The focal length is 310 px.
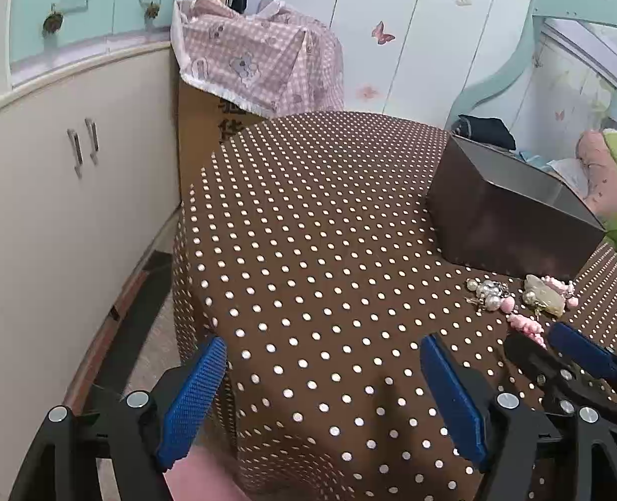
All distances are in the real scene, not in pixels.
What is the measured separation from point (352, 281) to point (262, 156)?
0.563 feet

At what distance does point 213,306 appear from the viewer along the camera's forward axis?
0.152 meters

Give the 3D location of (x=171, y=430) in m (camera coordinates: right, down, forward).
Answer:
(-0.036, 0.045, 0.063)

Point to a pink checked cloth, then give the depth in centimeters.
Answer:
(259,58), 81.8 centimeters

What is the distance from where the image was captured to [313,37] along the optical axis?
85.1 cm

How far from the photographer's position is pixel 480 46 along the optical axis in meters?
1.244

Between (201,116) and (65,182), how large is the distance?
0.588 m

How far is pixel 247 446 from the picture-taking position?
0.157m

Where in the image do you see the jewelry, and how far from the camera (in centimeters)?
[543, 297], 18.4 centimeters

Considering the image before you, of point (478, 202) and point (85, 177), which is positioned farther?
point (85, 177)

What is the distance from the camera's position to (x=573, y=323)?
0.583 ft

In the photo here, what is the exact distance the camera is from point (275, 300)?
0.162m

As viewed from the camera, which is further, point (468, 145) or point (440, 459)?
point (468, 145)

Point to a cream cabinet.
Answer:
(49, 183)

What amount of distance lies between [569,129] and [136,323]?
2567mm

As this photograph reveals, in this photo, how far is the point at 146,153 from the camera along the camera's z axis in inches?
34.77

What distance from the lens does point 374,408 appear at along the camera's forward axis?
0.122 meters

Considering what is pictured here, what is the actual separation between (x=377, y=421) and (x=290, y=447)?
0.043m

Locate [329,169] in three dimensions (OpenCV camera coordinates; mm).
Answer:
(20, -78, 291)

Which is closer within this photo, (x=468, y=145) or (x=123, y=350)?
(x=468, y=145)
